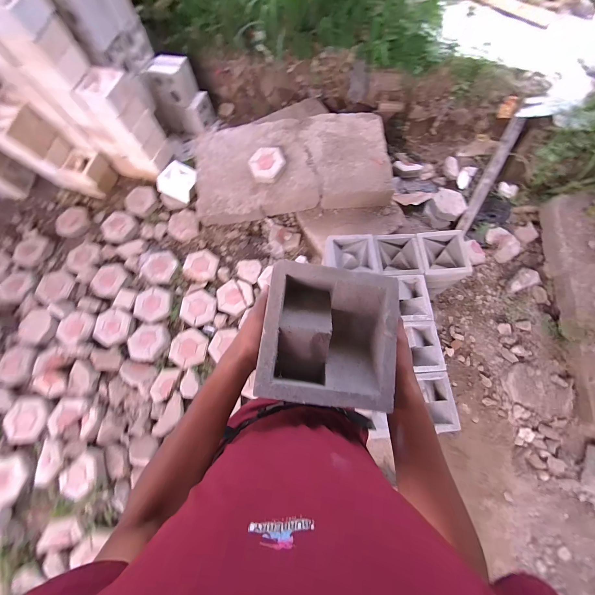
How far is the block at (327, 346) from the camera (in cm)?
39.9
